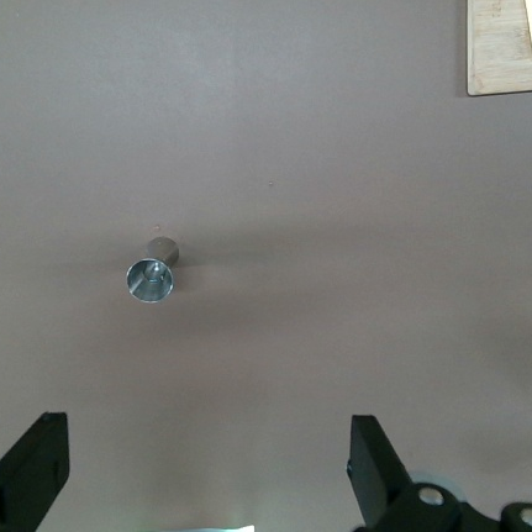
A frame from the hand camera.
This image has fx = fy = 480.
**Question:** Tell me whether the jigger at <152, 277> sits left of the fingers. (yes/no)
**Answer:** yes

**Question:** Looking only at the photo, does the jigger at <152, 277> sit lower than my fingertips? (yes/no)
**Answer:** No.

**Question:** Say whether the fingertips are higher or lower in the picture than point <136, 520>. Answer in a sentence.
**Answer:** The fingertips are higher in the picture.

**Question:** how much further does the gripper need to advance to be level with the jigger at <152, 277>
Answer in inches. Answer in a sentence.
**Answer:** Only counting the approach direction, the jigger at <152, 277> is forward of the fingertip plane by 13.5 in.

